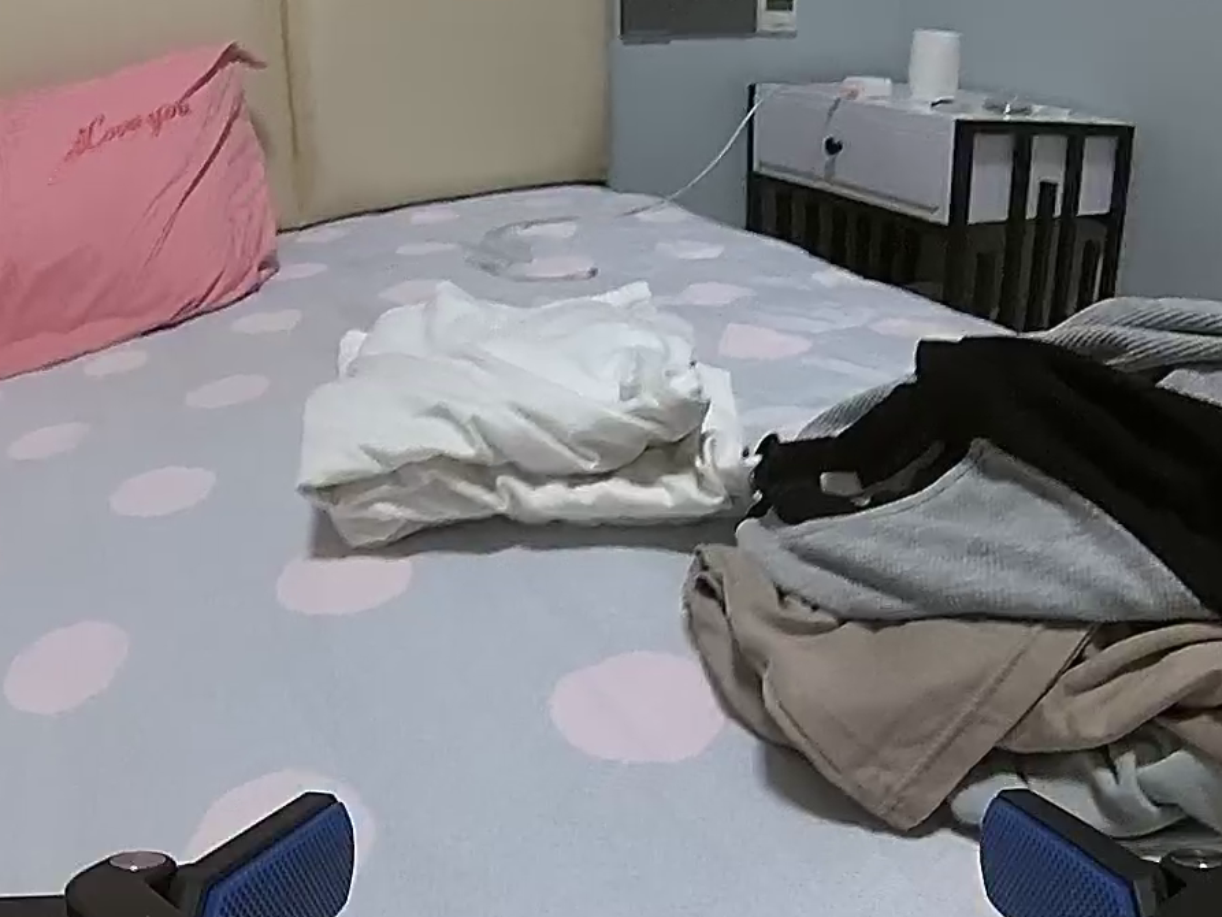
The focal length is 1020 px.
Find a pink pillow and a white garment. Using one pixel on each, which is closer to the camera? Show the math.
Pink pillow: at (39, 229), depth ~ 84.6 cm
White garment: at (464, 408), depth ~ 49.2 cm
Compare the depths: 49.2 < 84.6
Answer: white garment
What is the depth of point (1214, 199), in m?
1.287
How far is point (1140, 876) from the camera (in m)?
0.098
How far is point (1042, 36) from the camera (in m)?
1.448
